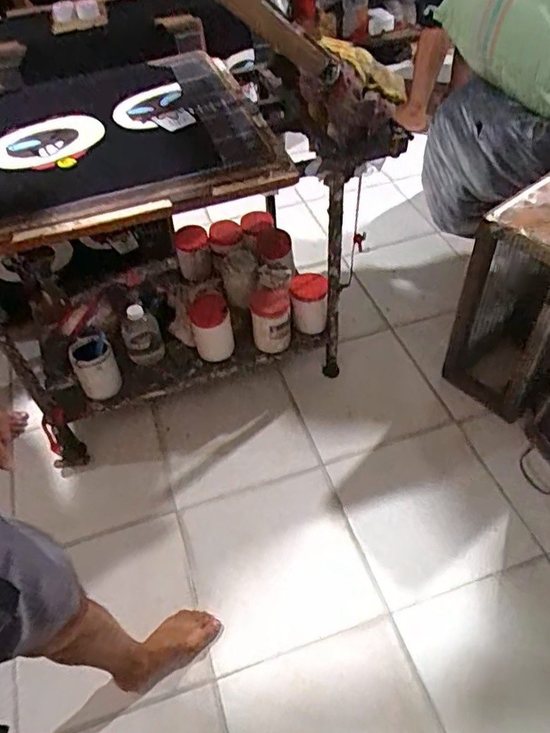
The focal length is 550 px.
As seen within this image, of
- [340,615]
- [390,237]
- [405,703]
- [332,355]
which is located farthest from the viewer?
[390,237]

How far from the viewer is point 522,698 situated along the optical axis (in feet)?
3.679

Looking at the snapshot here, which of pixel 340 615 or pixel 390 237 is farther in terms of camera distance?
pixel 390 237

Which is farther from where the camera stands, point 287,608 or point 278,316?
point 278,316

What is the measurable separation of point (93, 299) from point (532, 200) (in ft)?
3.874

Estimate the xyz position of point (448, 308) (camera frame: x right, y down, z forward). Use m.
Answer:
(0.545, -0.182, 1.729)

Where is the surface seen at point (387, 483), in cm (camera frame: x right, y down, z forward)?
(29.0, 30.3, 142.4)

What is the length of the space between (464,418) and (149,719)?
1.124 meters

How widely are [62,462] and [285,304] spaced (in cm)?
77.2

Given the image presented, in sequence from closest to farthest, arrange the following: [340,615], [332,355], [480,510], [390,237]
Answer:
[340,615]
[480,510]
[332,355]
[390,237]

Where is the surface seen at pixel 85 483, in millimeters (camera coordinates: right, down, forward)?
(-518, 319, 1509)

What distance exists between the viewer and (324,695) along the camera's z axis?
1.135m

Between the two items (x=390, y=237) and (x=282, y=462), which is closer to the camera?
(x=282, y=462)

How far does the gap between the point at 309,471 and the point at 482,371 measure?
22.91 inches

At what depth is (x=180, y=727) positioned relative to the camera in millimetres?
1109

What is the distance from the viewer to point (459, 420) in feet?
5.413

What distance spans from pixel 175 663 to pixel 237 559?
252 millimetres

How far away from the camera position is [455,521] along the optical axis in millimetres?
1369

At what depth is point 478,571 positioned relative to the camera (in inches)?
51.09

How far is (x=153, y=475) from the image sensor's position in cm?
150.4

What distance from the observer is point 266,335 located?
146.9 cm

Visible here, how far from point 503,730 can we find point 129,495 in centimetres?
100.2

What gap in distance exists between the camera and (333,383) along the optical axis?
1837mm
